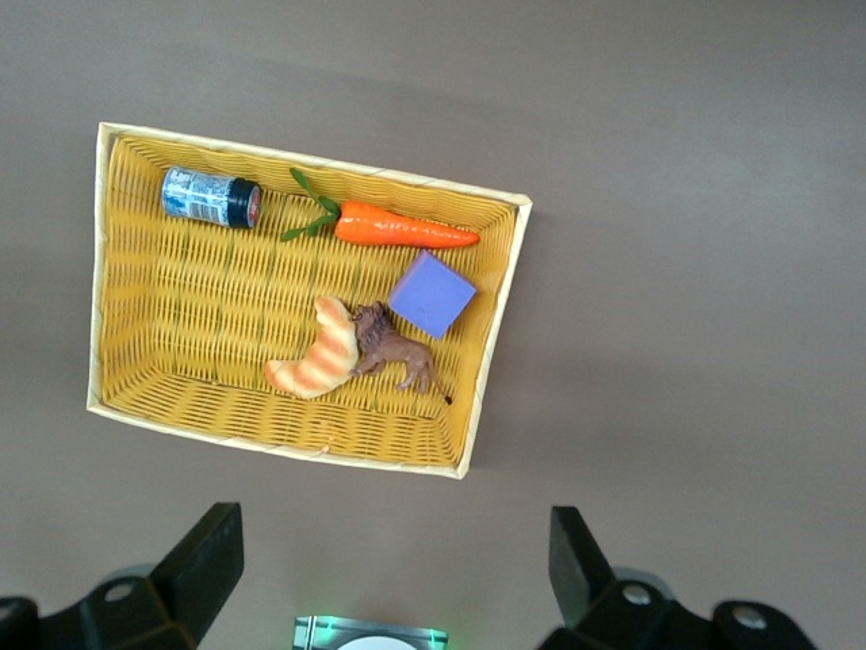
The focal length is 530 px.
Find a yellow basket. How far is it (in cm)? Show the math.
Location: (102, 271)
Edges: (93, 270), (495, 341)
Span in pixels = √((495 - 93)² + (341 - 270)²) = 408 px
True span ≈ 38.4 cm
Distance from the camera = focal length × true span / span in pixels = 530 × 38.4 / 408 = 49.9 cm
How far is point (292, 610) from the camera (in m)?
0.64
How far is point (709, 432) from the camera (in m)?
0.61
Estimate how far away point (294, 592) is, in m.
0.64
